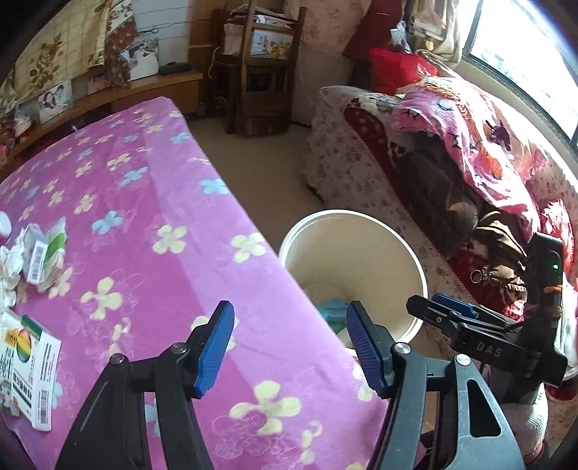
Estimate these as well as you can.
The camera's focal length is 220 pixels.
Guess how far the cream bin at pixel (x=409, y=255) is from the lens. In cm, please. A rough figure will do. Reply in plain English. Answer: The depth of the cream bin at pixel (x=409, y=255) is 37 centimeters.
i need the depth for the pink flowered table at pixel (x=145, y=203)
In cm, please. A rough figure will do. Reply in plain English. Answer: The pink flowered table at pixel (x=145, y=203) sits 22 centimeters from the camera.
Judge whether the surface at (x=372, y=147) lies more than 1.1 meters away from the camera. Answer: No.
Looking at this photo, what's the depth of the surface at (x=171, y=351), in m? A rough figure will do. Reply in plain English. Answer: The estimated depth of the surface at (x=171, y=351) from the camera is 0.07 meters.
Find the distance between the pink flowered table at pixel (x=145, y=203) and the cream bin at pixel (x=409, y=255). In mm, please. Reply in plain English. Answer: The direct distance between the pink flowered table at pixel (x=145, y=203) and the cream bin at pixel (x=409, y=255) works out to 431 millimeters.
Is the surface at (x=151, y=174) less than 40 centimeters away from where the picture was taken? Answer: Yes.
